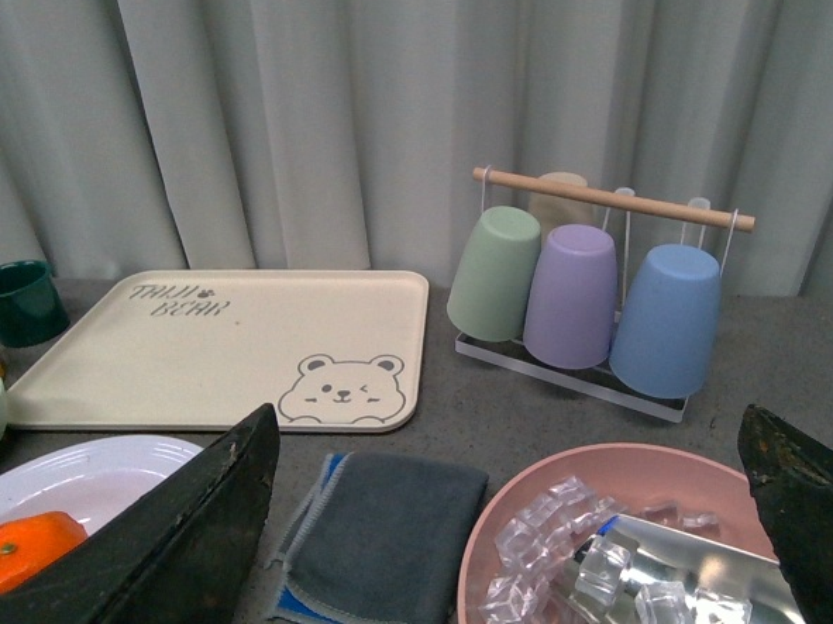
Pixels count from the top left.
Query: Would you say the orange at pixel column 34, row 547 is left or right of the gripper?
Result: Left.
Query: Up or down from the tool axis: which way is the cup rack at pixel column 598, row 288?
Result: Down.
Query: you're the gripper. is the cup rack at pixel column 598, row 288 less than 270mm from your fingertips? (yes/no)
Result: No.
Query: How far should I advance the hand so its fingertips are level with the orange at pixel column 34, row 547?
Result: 0.136m.
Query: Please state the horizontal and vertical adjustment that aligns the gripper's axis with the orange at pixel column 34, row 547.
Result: Left 0.259m, down 0.230m.
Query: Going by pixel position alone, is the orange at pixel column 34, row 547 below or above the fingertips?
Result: Below.
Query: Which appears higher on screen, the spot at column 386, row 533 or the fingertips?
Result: The fingertips.
